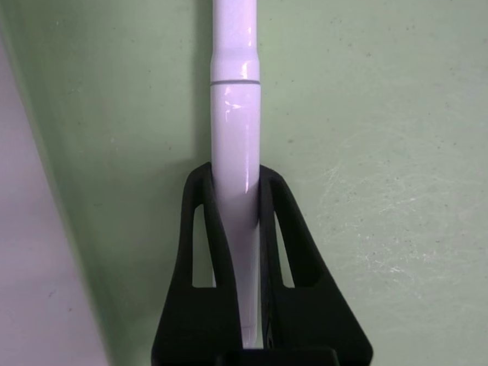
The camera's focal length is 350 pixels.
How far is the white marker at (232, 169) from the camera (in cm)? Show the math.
Actual size ≈ 1.5 cm
Endpoints: (212, 169), (259, 169)
Apparent size = 259 - 212 = 47 px
Depth = focal length × actual size / apparent size = 350 × 1.5 / 47 = 11.2 cm
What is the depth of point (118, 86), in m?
0.121
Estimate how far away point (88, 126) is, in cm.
12.3
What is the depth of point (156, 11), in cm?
11.7
